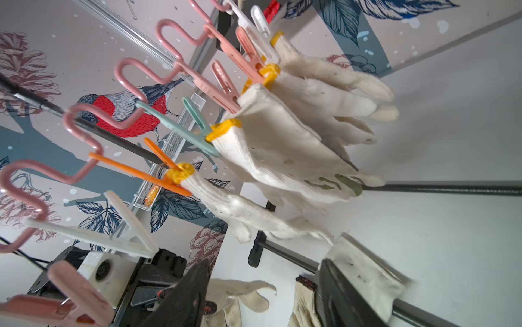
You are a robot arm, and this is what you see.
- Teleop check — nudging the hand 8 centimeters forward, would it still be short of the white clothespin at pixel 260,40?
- yes
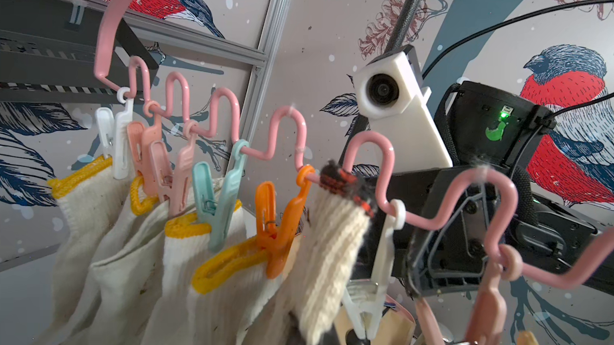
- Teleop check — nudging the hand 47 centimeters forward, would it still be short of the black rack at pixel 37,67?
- no
